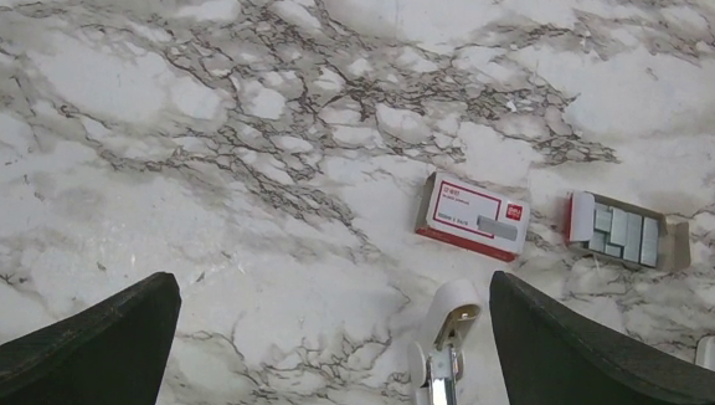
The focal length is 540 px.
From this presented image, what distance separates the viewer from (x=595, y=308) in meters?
0.363

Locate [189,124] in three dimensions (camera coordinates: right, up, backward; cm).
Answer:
(-10.4, 4.8, -33.3)

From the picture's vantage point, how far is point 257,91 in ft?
1.140

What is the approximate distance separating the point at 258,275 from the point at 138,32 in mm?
170

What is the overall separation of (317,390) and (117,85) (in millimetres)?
221

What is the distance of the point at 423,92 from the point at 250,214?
14.5 centimetres

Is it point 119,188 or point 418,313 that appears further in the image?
point 418,313

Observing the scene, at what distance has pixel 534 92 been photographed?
1.283ft

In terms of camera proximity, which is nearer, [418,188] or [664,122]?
[418,188]

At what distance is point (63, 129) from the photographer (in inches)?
12.48

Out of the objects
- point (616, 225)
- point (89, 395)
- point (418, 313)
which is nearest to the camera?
point (89, 395)

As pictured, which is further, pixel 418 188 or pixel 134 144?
pixel 418 188

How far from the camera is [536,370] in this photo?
4.34 inches

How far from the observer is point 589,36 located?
0.413 meters

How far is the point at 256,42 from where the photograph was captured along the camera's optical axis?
355mm

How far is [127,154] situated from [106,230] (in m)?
0.047

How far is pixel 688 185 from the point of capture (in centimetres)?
40.2

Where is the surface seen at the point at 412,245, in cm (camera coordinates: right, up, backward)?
(3.5, -2.8, -34.6)

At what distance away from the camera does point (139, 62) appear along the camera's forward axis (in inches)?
13.21

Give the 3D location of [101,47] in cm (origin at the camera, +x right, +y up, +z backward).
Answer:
(-15.8, 9.5, -33.3)

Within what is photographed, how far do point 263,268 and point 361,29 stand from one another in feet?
0.581

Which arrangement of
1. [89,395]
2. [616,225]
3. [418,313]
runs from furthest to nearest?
[616,225] > [418,313] > [89,395]

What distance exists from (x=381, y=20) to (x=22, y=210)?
0.256m
